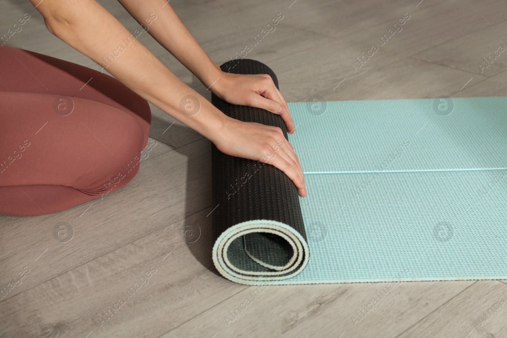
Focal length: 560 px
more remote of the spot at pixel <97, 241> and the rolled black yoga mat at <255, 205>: The spot at pixel <97, 241>.
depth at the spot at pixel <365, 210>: 141 cm.
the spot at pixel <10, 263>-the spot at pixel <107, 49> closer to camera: The spot at pixel <107, 49>.
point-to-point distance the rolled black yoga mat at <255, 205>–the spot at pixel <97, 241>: 44 cm.
